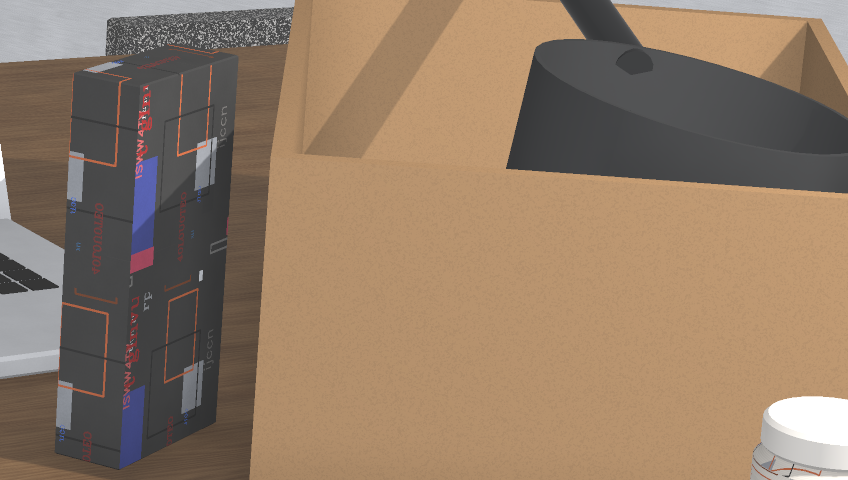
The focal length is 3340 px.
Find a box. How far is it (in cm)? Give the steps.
Pixel: (144, 252)
Endpoints: (131, 463), (156, 48)
Apparent size = √((156 - 131)² + (463 - 48)²) = 416 px
Real size ≈ 20.1 cm
Distance from the camera = focal length × real size / apparent size = 3340 × 20.1 / 416 = 161.4 cm
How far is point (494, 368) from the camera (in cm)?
154.6
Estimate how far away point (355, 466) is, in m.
1.559
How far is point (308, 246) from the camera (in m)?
1.529
